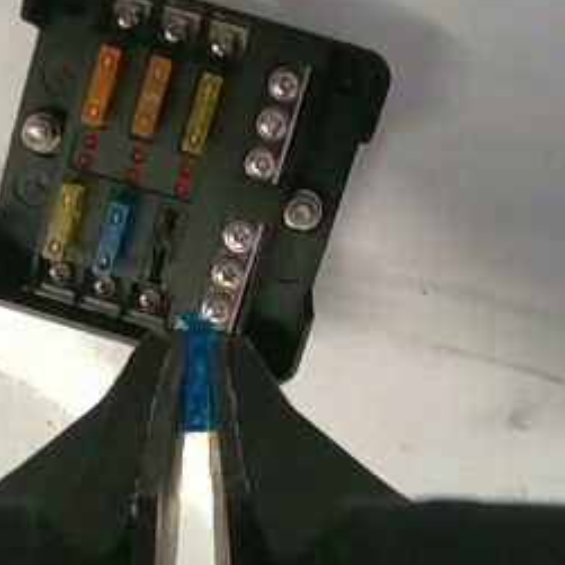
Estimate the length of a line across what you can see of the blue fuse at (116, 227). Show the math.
Real size ≈ 2.1 cm
Edge pixels: (104, 275), (126, 192)
Size in the image = √((126 − 104)² + (275 − 192)²) = 86 px
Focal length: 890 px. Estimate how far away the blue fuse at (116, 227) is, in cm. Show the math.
Distance = focal length × real size / size in the image = 890 × 2.1 / 86 = 21.7 cm
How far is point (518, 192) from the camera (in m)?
0.241
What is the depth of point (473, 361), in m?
0.251
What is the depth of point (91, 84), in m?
0.212
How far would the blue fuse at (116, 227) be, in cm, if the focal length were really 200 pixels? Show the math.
Distance = focal length × real size / size in the image = 200 × 2.1 / 86 = 4.9 cm
